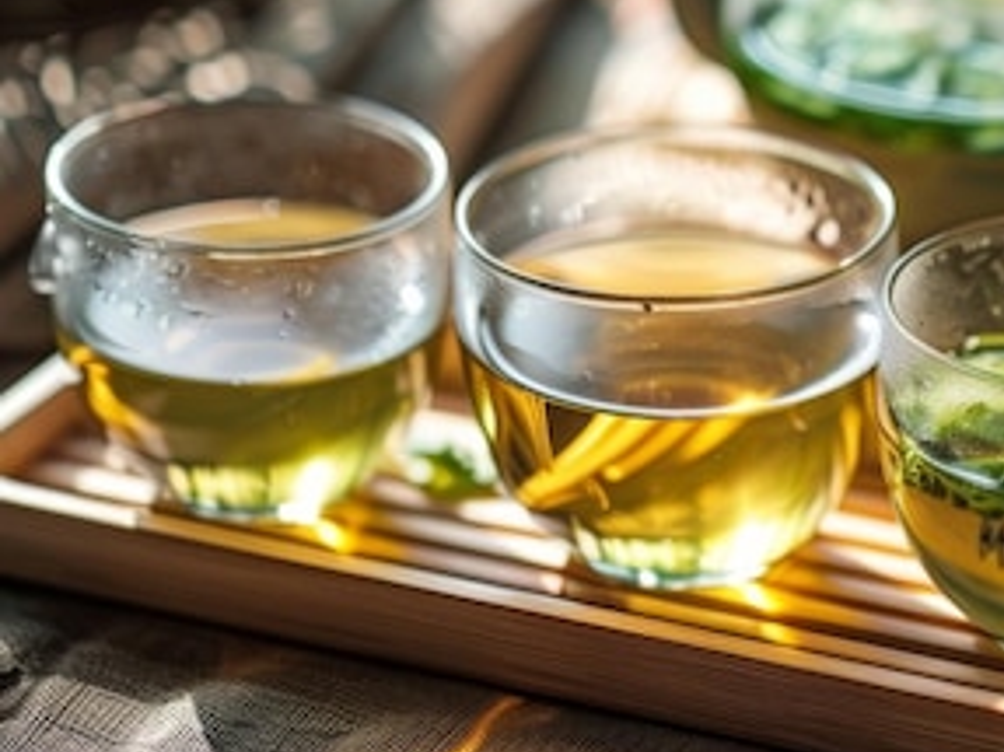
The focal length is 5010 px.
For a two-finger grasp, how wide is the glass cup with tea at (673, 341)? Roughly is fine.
Width-wise, the glass cup with tea at (673, 341) comes in at 8 cm.
